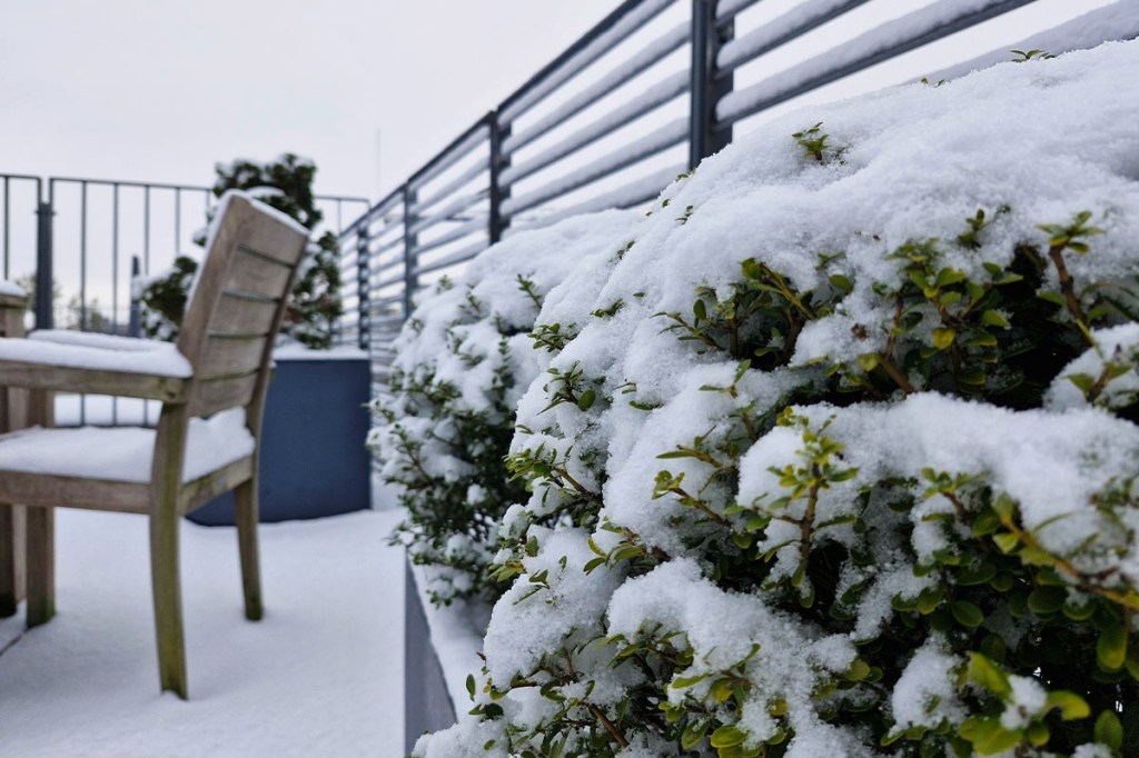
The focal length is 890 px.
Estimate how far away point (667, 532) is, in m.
0.80
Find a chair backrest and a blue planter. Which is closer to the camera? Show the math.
Chair backrest: at (239, 302), depth ≈ 201.1 cm
Blue planter: at (309, 440), depth ≈ 347.0 cm
Compare the depths: 201.1 < 347.0
Answer: chair backrest
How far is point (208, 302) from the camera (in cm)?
183.6
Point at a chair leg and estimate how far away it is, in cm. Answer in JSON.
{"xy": [169, 601], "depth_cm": 182.0}
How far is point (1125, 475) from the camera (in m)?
0.64
